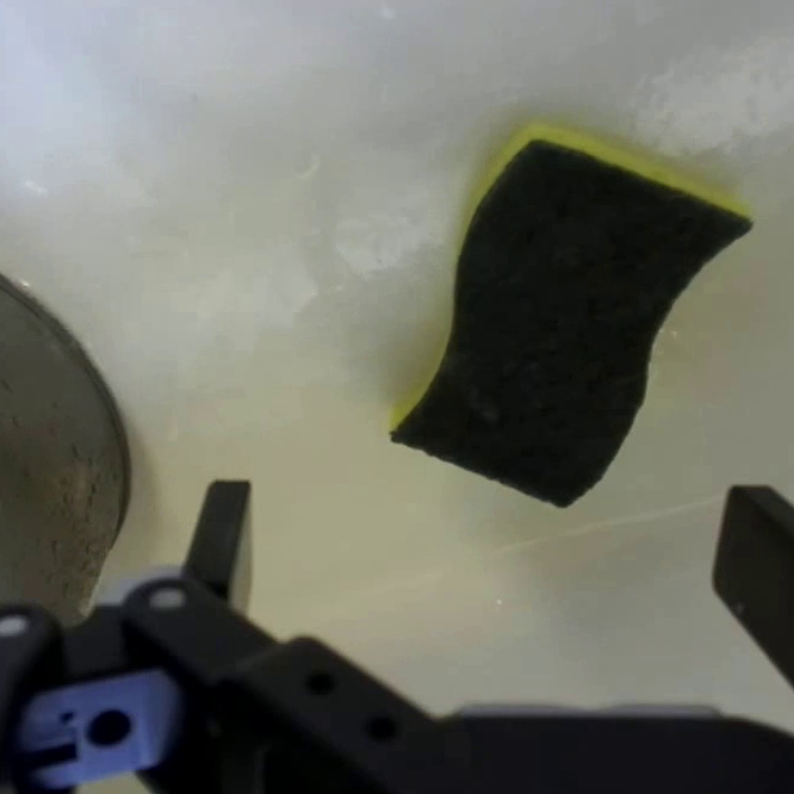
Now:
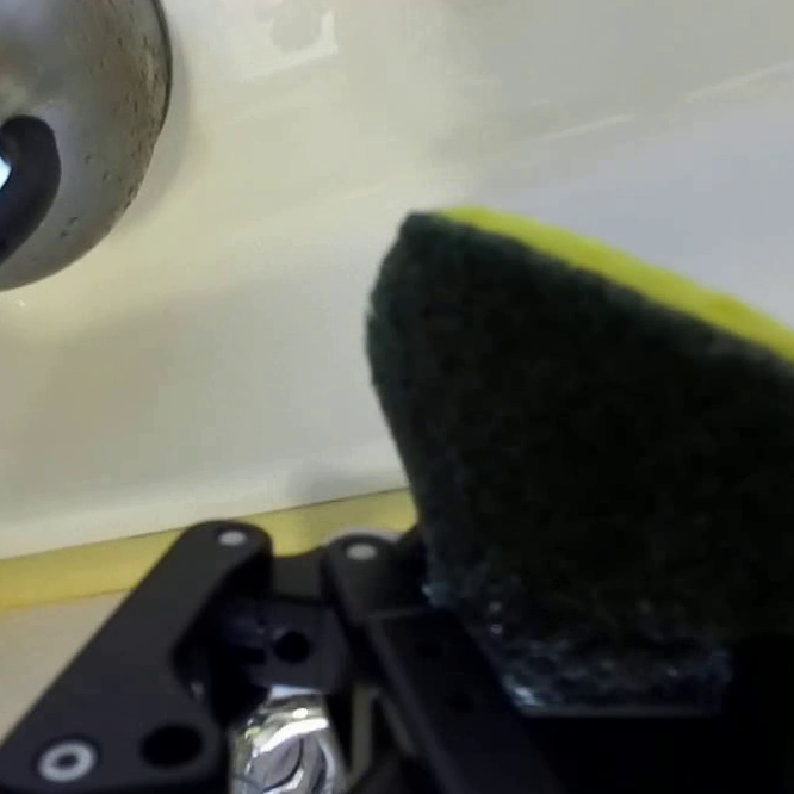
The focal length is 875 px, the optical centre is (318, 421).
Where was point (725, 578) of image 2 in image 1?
on the gripper
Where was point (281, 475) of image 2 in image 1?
out of view
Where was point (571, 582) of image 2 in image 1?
on the gripper
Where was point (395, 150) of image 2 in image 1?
[418, 536]
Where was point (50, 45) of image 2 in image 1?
out of view
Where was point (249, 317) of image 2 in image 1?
hidden
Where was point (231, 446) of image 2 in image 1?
out of view
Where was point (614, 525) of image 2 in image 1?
on the gripper
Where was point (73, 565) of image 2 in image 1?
out of view
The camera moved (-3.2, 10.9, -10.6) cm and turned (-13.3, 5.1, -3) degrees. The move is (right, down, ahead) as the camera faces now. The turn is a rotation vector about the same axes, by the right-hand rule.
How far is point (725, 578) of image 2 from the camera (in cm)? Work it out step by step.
In image 1: it moves with the camera, so can't triangulate
Depth by eye ≈ 8.8 cm
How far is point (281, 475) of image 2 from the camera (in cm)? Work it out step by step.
In image 1: out of view, so can't triangulate
Depth by eye ≈ 43.5 cm
